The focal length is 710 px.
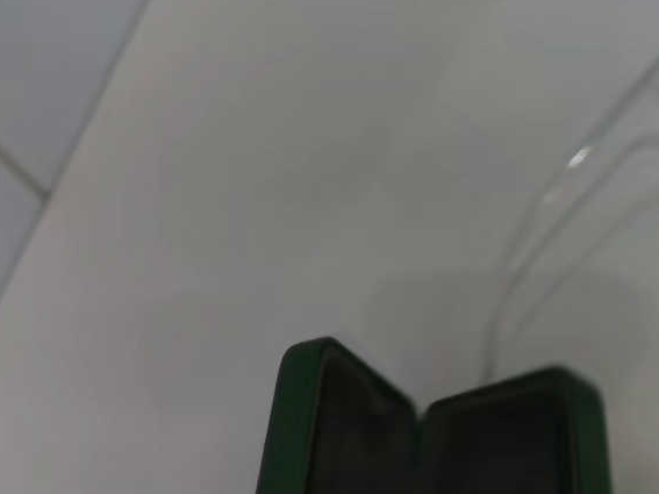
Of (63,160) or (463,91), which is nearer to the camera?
(463,91)

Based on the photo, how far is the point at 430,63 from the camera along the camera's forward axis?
0.378 metres

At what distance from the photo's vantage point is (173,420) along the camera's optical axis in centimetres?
30.8

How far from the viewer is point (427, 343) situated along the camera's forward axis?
286 mm

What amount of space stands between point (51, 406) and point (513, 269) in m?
0.223

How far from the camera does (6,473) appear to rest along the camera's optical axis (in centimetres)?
32.4

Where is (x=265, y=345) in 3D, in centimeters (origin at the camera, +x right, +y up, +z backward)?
(-2.8, -4.4, -31.3)

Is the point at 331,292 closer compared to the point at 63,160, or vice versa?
the point at 331,292

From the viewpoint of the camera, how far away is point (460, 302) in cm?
29.1

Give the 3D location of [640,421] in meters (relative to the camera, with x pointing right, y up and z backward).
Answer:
(0.105, -0.059, -0.243)

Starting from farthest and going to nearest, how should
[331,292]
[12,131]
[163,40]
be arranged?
[163,40] → [12,131] → [331,292]

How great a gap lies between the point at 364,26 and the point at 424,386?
0.759ft

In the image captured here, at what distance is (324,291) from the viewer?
31.8cm

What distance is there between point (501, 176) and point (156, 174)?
0.651ft

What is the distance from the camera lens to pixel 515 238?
0.299 m

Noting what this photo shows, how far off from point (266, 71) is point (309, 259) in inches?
5.85

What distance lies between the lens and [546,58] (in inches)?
13.77

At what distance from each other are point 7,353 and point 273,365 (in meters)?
0.157

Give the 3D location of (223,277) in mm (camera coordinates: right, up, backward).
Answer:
(-52, -15, -346)

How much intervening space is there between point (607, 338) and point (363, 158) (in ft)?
0.487

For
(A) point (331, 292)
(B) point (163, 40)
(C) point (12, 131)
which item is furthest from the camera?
(B) point (163, 40)

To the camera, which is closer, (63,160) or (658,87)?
(658,87)

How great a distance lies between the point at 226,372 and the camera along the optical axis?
312 mm
